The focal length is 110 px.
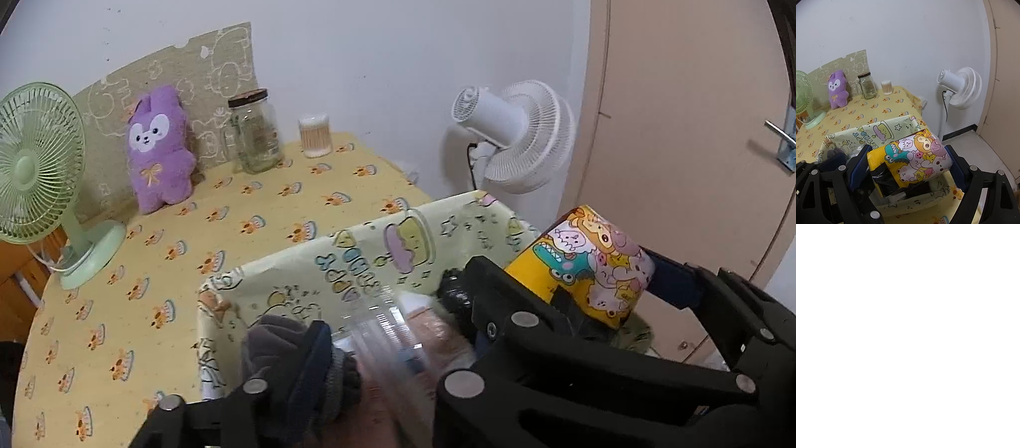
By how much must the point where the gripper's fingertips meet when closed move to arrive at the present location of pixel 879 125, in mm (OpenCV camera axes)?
(-55, -18, 66)

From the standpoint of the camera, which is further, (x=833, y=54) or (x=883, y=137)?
(x=833, y=54)

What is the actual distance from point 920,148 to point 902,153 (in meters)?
0.018

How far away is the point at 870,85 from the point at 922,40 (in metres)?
0.431

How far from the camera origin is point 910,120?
0.653 feet

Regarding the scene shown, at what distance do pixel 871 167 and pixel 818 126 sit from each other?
1.710 feet

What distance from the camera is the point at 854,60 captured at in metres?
0.524

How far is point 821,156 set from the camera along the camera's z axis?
131 mm

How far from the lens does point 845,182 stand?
54 mm

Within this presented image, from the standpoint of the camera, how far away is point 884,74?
621mm

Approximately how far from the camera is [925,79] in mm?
702

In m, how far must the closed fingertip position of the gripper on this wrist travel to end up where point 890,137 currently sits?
0.088

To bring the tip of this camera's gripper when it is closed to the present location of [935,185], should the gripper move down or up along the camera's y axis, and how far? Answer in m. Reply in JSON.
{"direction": "down", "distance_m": 0.049}

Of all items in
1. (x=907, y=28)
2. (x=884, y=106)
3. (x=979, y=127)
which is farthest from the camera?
(x=979, y=127)

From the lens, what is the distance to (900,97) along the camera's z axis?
0.513 m

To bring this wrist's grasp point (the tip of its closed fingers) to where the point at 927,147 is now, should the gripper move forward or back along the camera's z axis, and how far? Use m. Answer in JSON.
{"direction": "back", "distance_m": 0.031}

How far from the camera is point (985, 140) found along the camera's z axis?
1007 mm

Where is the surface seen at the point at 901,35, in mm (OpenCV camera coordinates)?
(-39, -462, 519)

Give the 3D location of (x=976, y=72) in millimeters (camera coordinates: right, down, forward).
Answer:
(407, -244, 512)

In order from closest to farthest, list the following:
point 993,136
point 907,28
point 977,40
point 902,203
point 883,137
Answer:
1. point 902,203
2. point 883,137
3. point 907,28
4. point 977,40
5. point 993,136

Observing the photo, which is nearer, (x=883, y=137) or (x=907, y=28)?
(x=883, y=137)

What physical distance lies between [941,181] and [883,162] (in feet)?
0.224

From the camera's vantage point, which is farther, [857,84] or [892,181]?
[857,84]

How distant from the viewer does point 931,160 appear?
0.087 m

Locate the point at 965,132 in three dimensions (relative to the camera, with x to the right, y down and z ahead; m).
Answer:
(0.716, 0.245, 1.178)

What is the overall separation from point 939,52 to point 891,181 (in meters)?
0.758

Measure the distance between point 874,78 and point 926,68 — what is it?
34.8cm
